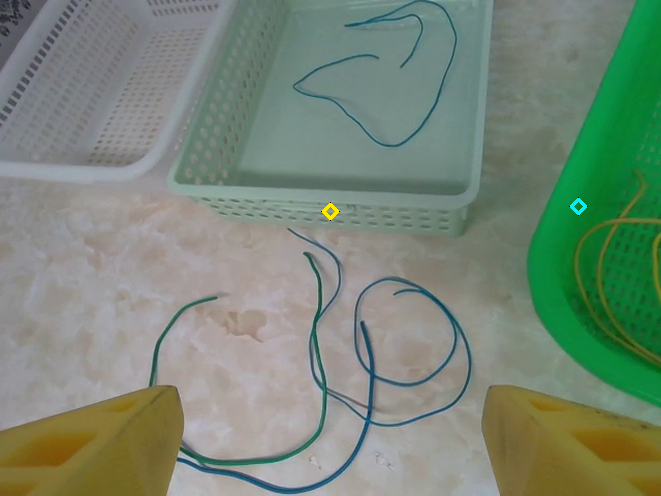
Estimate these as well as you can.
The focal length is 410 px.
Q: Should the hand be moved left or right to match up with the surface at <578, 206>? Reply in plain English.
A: Pretty sure it's right.
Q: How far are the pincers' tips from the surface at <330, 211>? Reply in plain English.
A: I estimate 0.247 m.
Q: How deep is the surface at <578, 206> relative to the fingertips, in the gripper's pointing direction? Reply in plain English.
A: About 0.161 m.
